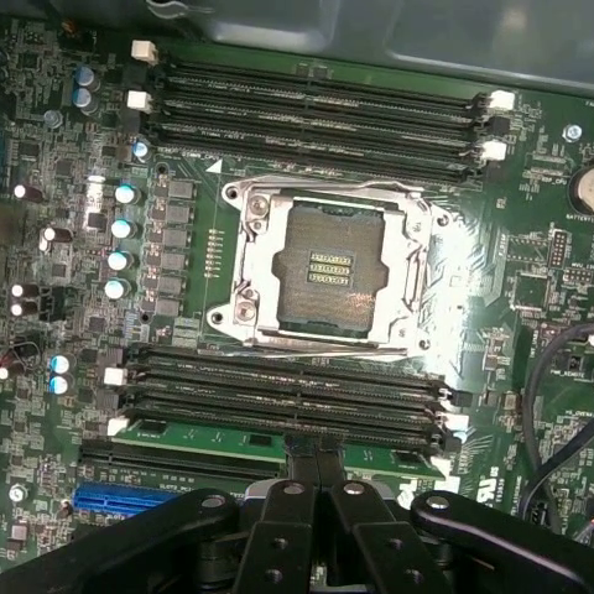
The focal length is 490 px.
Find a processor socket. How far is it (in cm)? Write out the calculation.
Location: (332, 259)
Edges: (236, 253), (426, 276)
Size in the image = √((426 − 236)² + (276 − 253)²) = 191 px
Physical size ≈ 8.4 cm
Depth = focal length × physical size ÷ size in the image = 490 × 8.4 ÷ 191 = 21.5 cm
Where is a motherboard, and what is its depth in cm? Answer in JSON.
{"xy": [271, 248], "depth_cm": 21.1}
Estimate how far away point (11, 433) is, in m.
0.22
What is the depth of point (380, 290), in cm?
21.6
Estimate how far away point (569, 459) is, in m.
0.22
